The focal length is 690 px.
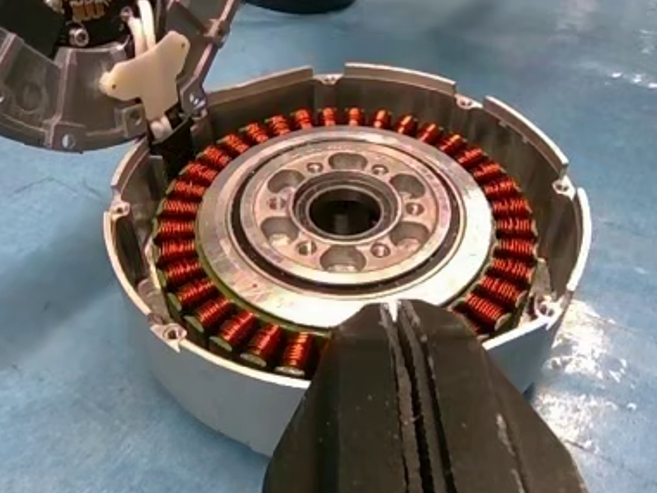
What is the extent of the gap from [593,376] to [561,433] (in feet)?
0.056

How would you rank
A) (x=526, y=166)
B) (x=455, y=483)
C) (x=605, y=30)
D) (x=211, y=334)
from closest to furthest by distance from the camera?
(x=455, y=483), (x=211, y=334), (x=526, y=166), (x=605, y=30)

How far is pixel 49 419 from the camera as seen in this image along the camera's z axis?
133 millimetres

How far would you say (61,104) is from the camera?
129 millimetres

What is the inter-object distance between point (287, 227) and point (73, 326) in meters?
0.054

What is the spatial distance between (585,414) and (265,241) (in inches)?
2.84

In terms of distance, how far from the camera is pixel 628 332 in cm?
15.3

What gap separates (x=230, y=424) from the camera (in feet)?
0.383

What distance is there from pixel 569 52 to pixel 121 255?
19.2cm

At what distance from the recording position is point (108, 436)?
13.1cm

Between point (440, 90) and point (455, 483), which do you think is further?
point (440, 90)

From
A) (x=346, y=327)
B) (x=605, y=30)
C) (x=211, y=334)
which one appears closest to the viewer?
(x=346, y=327)

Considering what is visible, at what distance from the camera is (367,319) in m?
0.096

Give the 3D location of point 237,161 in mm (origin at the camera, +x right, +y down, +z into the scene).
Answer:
(-20, -18, 149)

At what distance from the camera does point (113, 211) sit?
0.435ft

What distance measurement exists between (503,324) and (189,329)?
5.6cm

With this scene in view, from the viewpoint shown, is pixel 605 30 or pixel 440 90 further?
pixel 605 30

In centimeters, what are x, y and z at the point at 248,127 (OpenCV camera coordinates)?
(-1.9, -2.8, 16.2)

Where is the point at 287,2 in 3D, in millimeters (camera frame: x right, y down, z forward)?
(-16, -95, 269)

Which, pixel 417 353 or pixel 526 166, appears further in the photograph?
pixel 526 166

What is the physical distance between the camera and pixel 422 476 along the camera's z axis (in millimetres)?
67

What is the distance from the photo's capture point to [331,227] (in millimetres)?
148
